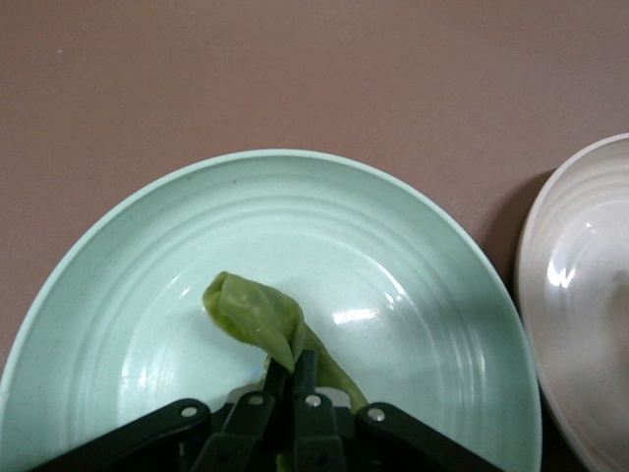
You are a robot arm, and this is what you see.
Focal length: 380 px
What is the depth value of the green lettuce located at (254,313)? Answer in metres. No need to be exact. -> 0.13m
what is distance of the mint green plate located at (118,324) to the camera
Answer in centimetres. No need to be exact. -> 15cm
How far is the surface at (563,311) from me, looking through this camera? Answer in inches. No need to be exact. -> 7in
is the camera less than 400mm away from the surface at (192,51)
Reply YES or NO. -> YES
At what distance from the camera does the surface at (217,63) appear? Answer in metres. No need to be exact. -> 0.21m
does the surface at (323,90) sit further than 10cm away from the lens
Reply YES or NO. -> YES
